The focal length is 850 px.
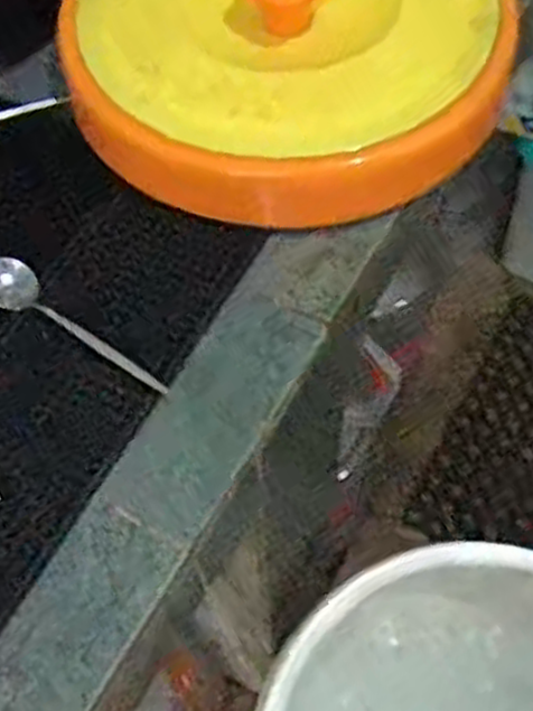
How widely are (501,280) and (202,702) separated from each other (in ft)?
3.364

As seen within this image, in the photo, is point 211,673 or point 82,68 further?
point 211,673

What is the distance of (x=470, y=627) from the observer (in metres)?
0.674

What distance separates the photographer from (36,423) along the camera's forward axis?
46.9 centimetres

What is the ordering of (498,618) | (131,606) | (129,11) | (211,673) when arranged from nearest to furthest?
(131,606), (129,11), (498,618), (211,673)

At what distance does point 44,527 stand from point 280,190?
0.769 ft

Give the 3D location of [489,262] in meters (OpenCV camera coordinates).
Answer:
(0.429, -0.179, 1.634)

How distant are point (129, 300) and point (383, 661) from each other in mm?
372

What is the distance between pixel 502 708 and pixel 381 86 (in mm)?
471

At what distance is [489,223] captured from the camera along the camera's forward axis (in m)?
1.567

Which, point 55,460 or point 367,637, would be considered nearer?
point 55,460

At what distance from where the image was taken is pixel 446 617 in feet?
2.231

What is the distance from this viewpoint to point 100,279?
20.09 inches

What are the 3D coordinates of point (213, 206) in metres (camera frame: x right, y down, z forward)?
(-0.033, -0.092, 0.524)

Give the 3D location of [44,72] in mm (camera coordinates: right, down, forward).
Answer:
(-159, -202, 606)

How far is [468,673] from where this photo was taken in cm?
67.0

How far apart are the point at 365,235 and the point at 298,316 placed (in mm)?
67

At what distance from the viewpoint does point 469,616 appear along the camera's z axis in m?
0.675

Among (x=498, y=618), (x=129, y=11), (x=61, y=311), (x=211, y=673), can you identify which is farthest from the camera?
(x=211, y=673)

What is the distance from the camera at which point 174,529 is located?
44.0 centimetres

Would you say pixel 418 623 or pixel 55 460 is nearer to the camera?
pixel 55 460

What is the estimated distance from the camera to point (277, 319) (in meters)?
0.501

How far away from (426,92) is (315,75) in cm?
8.2
